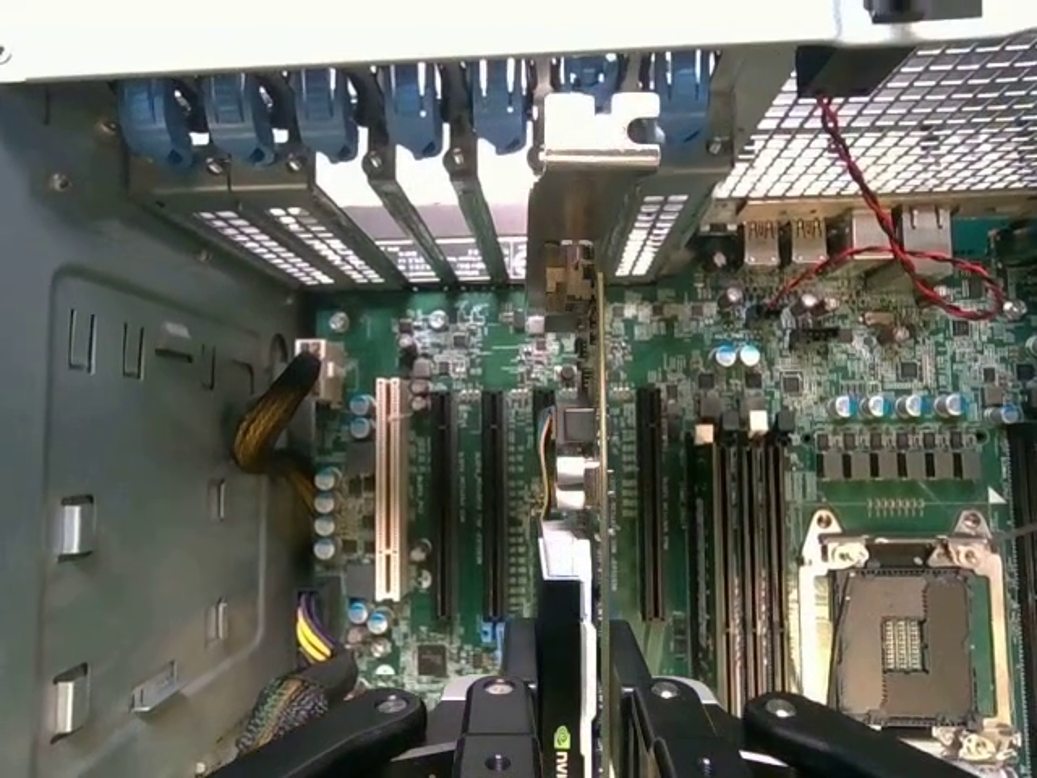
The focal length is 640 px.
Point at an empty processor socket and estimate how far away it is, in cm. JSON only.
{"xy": [900, 634], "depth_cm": 24.3}
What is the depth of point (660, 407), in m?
0.250
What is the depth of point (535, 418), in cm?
25.6
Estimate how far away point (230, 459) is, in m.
0.213
